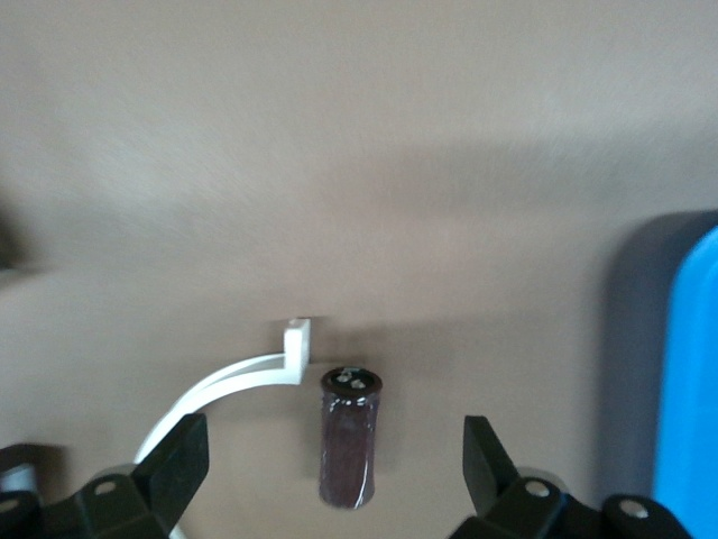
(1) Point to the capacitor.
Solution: (x=350, y=441)
